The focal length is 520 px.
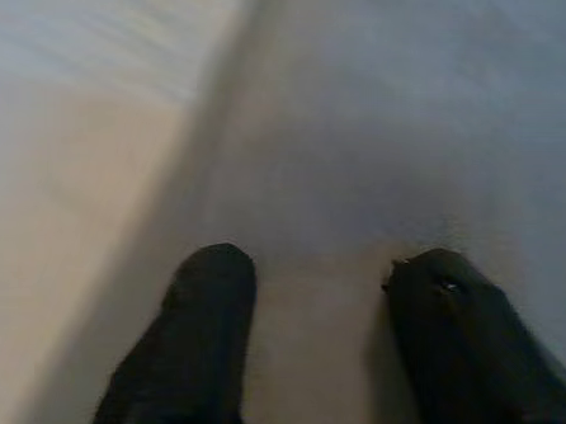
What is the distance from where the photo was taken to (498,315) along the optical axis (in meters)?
0.07

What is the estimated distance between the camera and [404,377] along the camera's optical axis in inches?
3.64

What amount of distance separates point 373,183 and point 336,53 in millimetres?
47

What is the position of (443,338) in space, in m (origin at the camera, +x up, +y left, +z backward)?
(-0.018, -0.023, -0.073)

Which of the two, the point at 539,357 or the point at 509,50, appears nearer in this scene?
the point at 539,357

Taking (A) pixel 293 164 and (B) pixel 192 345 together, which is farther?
(A) pixel 293 164

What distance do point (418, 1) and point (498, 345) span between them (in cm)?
14.3

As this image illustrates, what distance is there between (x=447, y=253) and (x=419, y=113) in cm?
5.7

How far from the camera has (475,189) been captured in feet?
0.41

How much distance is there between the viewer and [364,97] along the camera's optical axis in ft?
0.45

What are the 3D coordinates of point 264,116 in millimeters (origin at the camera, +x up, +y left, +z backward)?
(23, 5, -128)

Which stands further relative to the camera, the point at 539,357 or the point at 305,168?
the point at 305,168

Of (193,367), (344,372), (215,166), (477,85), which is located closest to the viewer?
(193,367)

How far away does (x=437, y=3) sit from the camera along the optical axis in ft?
0.59

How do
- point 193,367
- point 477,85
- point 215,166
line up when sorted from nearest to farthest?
1. point 193,367
2. point 215,166
3. point 477,85

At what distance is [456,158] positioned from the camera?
0.423ft

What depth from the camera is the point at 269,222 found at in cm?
10.9

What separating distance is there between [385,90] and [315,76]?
0.02m

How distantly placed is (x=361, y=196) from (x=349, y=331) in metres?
0.03

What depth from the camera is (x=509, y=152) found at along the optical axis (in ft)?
0.44

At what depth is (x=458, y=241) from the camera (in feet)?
0.38

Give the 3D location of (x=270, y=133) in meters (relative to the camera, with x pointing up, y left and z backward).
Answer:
(0.018, 0.003, -0.124)
